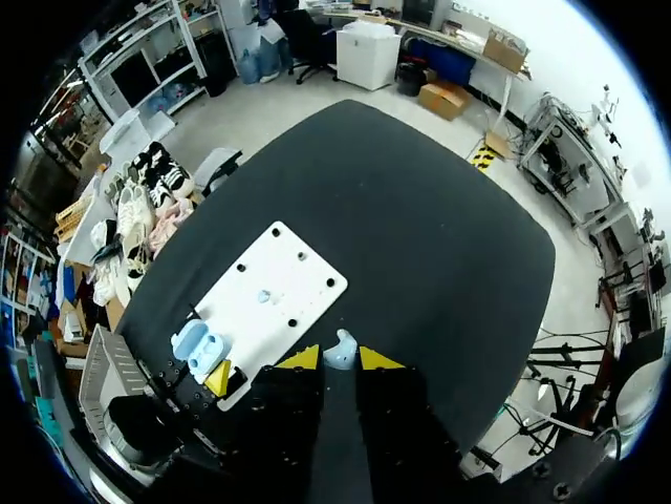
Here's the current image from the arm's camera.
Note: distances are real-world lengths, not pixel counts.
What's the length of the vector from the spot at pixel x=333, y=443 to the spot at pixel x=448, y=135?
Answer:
~2.052 m
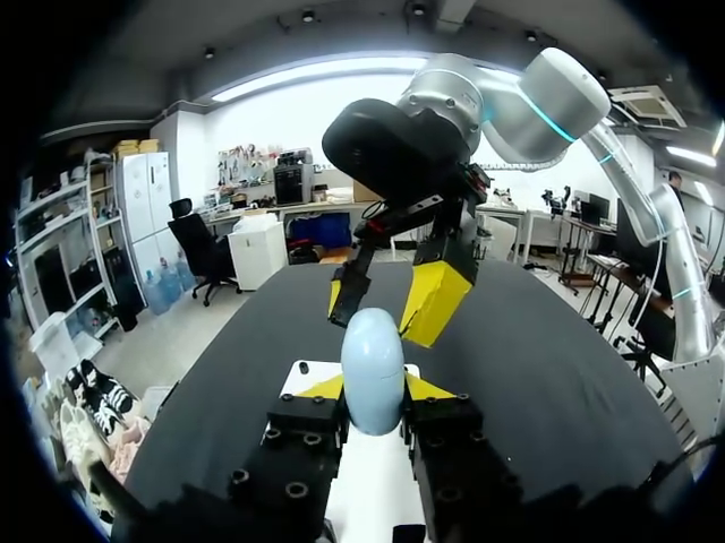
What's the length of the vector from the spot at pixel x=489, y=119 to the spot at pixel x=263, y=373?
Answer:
~0.430 m
